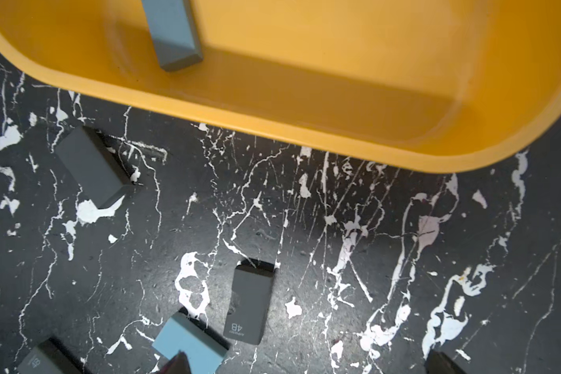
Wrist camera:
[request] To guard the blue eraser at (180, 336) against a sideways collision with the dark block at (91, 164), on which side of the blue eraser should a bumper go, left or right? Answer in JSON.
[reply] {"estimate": "left"}
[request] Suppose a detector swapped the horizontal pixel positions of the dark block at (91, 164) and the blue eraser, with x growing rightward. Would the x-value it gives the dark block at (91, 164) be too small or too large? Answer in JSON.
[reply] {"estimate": "too large"}
